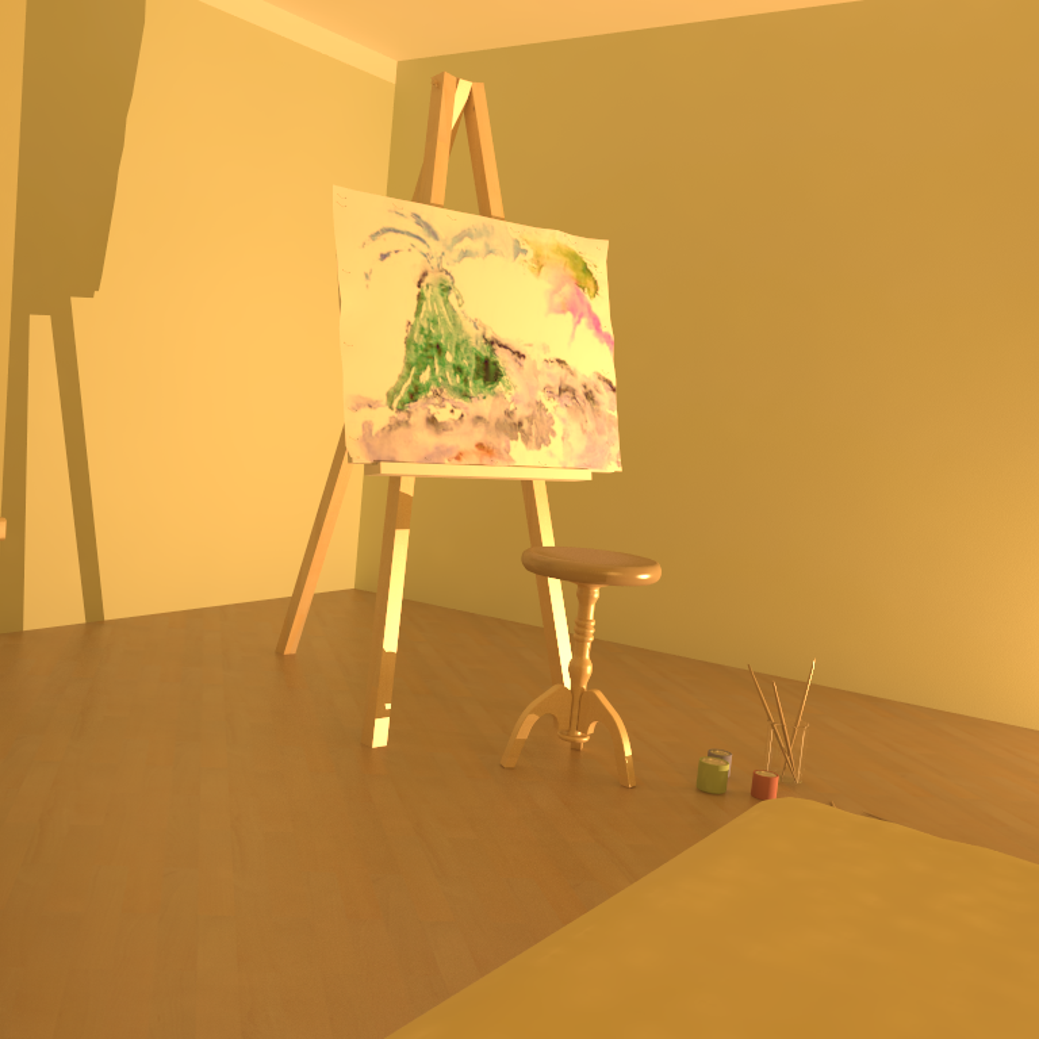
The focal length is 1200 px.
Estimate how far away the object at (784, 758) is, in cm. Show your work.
Edge pixels: (804, 724), (798, 785)
Real size: about 15.7 cm
Apparent size = sqrt((804 - 798)^2 + (785 - 724)^2) = 61 px
Distance = focal length * real size / apparent size = 1200 * 15.7 / 61 = 308.9 cm
